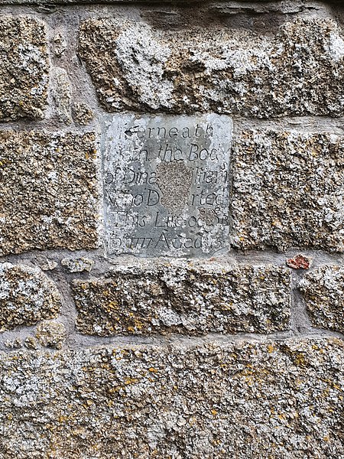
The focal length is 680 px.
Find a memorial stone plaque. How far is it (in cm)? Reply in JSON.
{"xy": [167, 184], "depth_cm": 148.5}
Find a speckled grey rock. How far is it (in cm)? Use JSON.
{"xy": [184, 299], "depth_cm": 149.9}
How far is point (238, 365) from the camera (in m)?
1.506
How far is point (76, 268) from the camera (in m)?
1.494
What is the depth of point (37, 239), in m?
1.482
